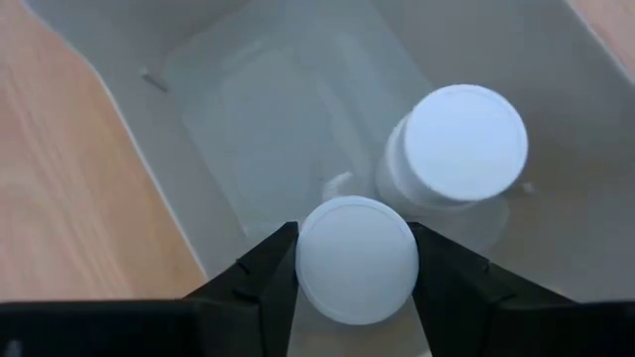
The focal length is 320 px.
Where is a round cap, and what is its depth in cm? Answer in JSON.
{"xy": [355, 249], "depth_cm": 8.7}
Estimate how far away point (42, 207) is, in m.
0.17
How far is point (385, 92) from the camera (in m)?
0.17
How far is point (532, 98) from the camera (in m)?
0.12
